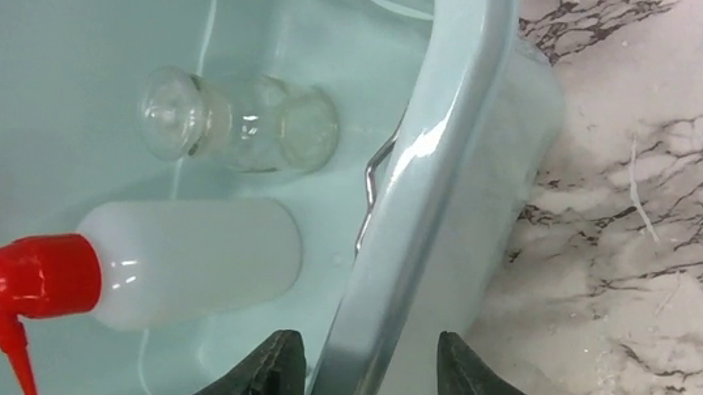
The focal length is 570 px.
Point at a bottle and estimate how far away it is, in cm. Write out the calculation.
Pixel: (157, 263)
Endpoints: (107, 204), (164, 321)
Size in the image = √((164 - 107)² + (321 - 204)²) = 130 px
True size ≈ 5.7 cm
Depth = focal length · true size / size in the image = 570 · 5.7 / 130 = 25.0 cm
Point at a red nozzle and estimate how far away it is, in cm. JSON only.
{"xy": [38, 276], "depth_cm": 21.5}
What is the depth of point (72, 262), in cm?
22.5
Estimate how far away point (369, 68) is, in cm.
27.9
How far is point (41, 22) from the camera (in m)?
0.23
